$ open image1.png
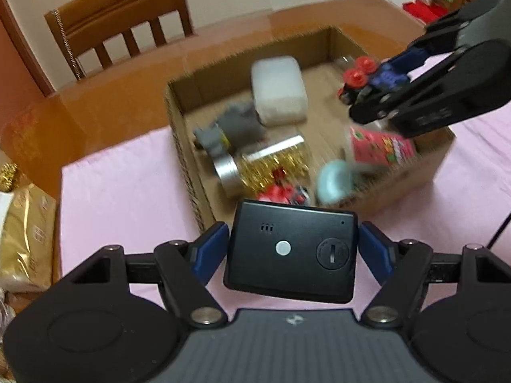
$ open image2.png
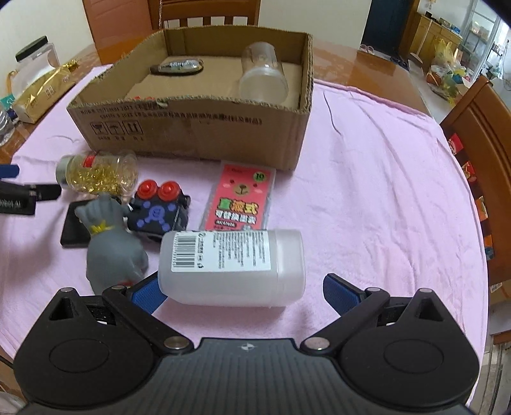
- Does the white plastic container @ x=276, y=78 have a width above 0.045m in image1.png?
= Yes
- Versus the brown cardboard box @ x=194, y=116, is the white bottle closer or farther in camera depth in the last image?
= closer
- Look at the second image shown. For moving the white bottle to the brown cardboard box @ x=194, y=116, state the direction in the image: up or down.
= up
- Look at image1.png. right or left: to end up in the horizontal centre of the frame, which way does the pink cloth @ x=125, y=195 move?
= right
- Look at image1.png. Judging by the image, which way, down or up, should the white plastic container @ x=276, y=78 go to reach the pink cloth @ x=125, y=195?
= down
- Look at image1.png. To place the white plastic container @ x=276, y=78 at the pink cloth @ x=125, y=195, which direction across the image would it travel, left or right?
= left
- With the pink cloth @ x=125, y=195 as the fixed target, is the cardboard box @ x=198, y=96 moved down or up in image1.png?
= down
